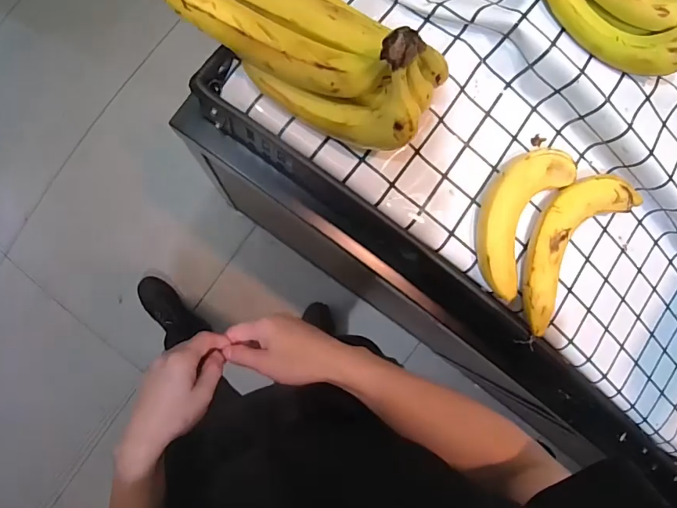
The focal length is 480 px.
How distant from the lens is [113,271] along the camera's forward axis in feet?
4.304

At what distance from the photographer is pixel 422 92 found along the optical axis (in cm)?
36.8

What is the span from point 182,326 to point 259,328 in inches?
32.04

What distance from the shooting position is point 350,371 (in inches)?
16.81

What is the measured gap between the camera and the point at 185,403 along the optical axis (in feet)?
1.294

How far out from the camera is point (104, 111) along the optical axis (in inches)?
50.65

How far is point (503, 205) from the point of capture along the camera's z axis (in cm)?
44.8

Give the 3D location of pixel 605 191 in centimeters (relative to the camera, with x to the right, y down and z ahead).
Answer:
(28.6, -6.4, 45.3)

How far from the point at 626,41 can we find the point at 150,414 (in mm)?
565

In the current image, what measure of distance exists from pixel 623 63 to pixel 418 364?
1.142 metres

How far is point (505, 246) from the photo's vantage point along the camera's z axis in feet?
1.485

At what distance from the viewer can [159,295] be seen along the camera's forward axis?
122.8 centimetres

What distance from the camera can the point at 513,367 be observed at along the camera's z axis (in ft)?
1.880

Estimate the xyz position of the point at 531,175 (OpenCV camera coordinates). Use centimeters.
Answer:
(19.4, -7.6, 44.9)

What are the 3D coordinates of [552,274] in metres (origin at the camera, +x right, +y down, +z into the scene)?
(0.217, 0.020, 0.452)

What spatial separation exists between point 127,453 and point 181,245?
3.401ft
